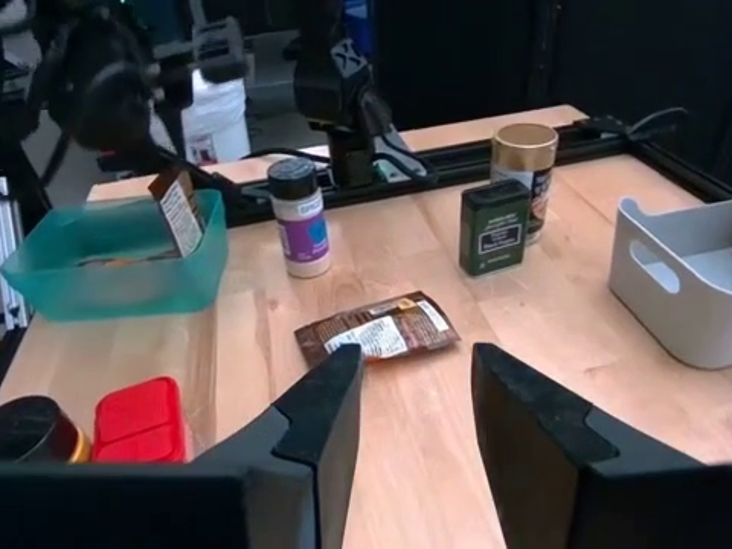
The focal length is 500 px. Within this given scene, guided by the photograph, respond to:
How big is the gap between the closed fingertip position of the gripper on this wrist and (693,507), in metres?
0.07

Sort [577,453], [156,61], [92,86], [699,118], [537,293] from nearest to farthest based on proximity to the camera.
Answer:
[577,453], [92,86], [156,61], [537,293], [699,118]

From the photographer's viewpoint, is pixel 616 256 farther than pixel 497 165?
No

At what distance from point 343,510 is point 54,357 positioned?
455 millimetres

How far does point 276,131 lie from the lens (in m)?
2.68

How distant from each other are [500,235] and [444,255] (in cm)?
7.2

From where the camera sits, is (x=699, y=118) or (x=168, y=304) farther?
(x=699, y=118)

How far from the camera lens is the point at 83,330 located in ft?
1.53

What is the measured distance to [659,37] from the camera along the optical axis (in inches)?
48.32

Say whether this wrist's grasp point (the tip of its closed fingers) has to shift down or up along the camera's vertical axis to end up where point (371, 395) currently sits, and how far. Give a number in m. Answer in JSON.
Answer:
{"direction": "down", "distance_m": 0.074}

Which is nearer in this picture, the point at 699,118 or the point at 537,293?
the point at 537,293

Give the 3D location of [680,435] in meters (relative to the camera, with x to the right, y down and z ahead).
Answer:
(0.212, 0.109, 0.328)

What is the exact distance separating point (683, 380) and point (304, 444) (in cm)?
39.2

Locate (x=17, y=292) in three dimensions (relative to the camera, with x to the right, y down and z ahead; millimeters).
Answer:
(-340, 17, 480)

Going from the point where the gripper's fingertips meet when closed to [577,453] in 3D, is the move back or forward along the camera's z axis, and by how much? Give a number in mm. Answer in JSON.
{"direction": "back", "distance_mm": 47}

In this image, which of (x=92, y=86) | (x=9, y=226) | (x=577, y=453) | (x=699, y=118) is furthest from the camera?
(x=699, y=118)

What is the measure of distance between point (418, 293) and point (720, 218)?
287 millimetres

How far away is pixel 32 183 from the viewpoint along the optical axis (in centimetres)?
51.4

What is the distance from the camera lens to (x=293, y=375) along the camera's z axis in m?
0.40

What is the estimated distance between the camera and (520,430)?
0.253 ft

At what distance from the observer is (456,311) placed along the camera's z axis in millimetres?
443

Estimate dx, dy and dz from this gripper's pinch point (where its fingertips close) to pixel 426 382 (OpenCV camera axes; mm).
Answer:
(36, 65, 275)

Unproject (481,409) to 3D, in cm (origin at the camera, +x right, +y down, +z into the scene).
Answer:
(2.2, 2.6, 9.5)

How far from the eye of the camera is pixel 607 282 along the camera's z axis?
0.45 meters

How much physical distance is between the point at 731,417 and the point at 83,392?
0.49 metres

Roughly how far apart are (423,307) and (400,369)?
63 millimetres

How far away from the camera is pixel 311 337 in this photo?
0.42m
